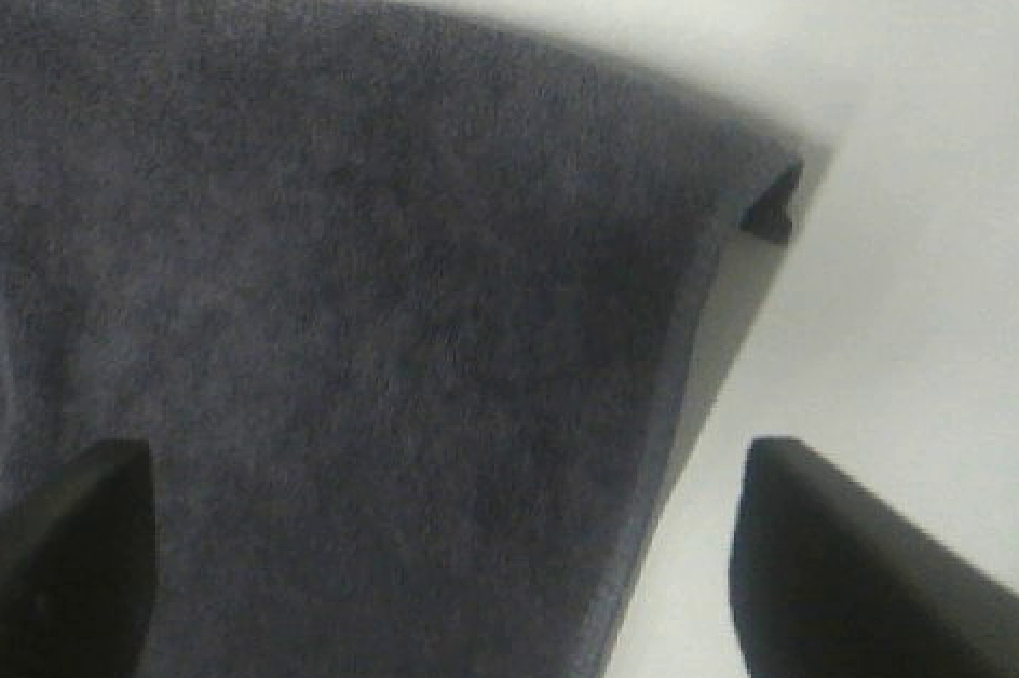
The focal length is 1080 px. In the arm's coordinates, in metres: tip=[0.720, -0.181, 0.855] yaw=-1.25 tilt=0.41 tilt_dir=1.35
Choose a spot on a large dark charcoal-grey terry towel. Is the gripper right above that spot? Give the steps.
Large dark charcoal-grey terry towel: at (372, 258)
Spot straight below the gripper: (612, 317)
Gap right in the image: about -0.053 m
Gap up in the image: about 0.008 m
Image right, in the arm's axes = (cos(yaw), sin(yaw)) = (cos(-1.25), sin(-1.25)) = (0.315, -0.949)
Image up, in the arm's axes = (-sin(yaw), cos(yaw)) = (0.949, 0.315)
Move = gap right * image right + gap up * image up = -0.053 * (0.315, -0.949) + 0.008 * (0.949, 0.315) = (-0.009, 0.053) m
New position = tip + move = (0.720, -0.181) + (-0.009, 0.053) = (0.711, -0.128) m
Length of the move = sqrt((-0.009)^2 + 0.053^2) = 0.054 m
Lined up (within 0.02 m)? 0.054 >= 0.02, so no
